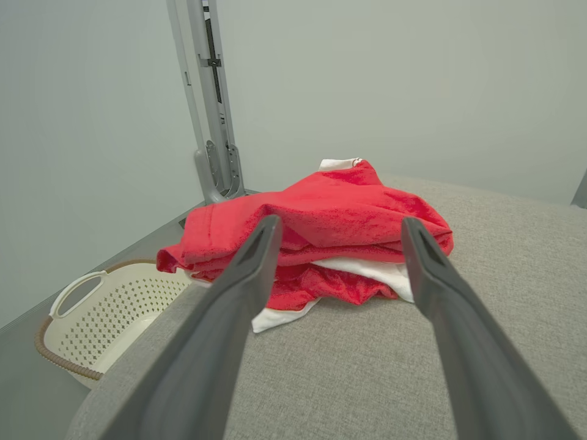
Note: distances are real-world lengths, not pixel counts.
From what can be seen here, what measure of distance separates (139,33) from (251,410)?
803 mm

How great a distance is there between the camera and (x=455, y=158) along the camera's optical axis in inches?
27.28

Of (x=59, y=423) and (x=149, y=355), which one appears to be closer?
(x=149, y=355)

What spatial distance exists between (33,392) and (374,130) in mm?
923

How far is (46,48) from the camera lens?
1.859ft

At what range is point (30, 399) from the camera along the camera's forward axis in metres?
0.60

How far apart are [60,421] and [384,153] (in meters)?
0.88

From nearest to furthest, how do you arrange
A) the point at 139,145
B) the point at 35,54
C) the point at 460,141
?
the point at 35,54
the point at 460,141
the point at 139,145

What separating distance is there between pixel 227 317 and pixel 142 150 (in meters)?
0.82

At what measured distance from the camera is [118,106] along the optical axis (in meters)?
0.71

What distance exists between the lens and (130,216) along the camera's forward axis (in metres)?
0.80

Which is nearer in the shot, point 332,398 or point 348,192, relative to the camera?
point 332,398

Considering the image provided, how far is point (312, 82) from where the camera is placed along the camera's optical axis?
2.544 feet

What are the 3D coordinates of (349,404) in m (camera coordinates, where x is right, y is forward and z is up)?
(0.038, 0.201, -0.126)

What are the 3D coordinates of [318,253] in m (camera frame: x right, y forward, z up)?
(0.020, 0.239, -0.026)

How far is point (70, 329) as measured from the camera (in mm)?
591

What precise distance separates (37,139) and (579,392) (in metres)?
0.84

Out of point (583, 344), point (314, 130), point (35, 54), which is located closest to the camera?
point (583, 344)

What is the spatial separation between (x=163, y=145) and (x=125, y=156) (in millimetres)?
108

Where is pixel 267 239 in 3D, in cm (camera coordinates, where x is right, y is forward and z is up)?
(-0.8, 9.3, -0.6)

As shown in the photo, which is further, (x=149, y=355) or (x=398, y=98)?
(x=398, y=98)

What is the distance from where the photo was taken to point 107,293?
65.8cm

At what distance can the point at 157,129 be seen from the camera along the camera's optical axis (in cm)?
80.3
